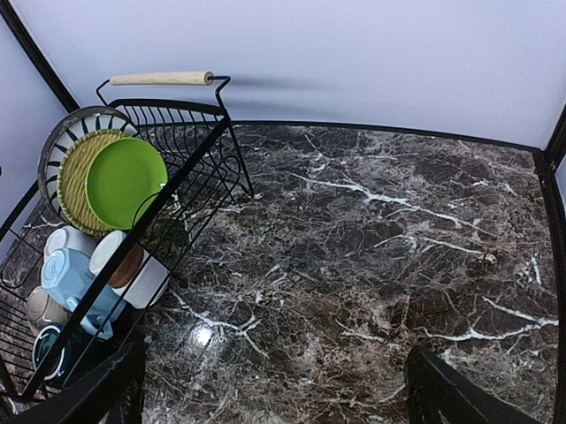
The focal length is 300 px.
If every pixel's y were replaced by height minus y, which side would the light blue mug land on, left or right?
Answer:
left
Assuming grippers parked at each side edge of the image and the closer one picks things up, will the right gripper pick up the light blue mug?
Answer:
no
